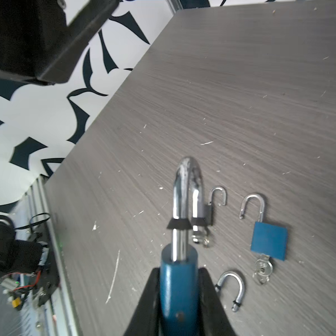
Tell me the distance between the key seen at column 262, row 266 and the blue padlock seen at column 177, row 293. 20 cm
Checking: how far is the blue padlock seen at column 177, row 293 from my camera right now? 7 cm
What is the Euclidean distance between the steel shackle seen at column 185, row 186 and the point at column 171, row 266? 3 cm
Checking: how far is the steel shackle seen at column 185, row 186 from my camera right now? 8 cm
